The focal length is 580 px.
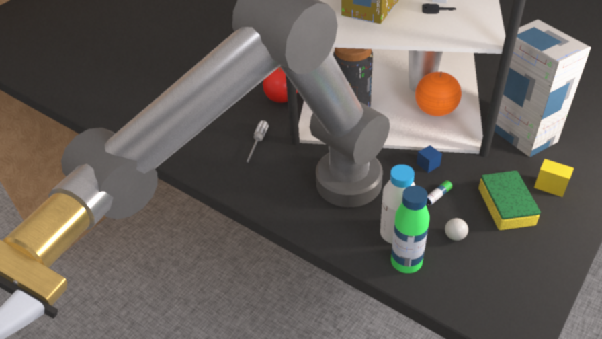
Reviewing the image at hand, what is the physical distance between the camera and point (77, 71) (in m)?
1.175

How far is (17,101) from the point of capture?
5.027ft

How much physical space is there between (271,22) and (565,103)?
20.92 inches

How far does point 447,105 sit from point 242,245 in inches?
41.69

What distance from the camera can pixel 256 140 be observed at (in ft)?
3.217

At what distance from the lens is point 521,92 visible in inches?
35.11

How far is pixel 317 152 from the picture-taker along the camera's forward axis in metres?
0.968

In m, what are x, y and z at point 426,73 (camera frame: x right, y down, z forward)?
(0.222, -0.169, 1.019)

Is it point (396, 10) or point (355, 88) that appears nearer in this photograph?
point (396, 10)

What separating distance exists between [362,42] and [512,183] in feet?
0.995

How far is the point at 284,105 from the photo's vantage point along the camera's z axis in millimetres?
1061

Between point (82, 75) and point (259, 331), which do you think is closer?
point (82, 75)

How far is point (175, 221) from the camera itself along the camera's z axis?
195.3 cm

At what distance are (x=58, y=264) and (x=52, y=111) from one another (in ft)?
3.004

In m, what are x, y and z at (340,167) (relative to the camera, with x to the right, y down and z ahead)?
(0.058, -0.003, 0.847)

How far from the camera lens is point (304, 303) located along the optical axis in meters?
1.700

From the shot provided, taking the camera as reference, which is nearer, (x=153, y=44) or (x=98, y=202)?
(x=98, y=202)
